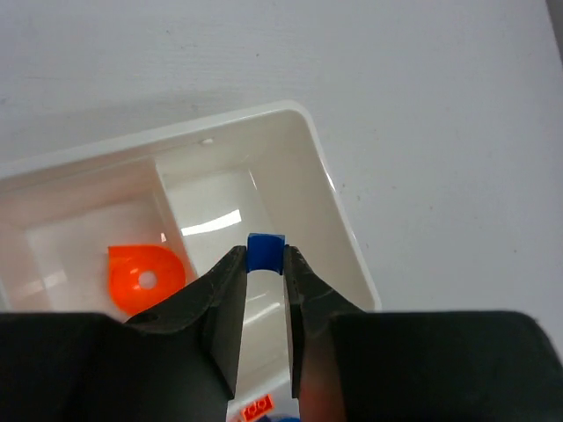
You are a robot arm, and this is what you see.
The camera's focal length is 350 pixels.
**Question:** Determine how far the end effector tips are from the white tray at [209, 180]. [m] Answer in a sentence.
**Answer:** The distance separating the white tray at [209, 180] from the fingertips is 0.130 m.

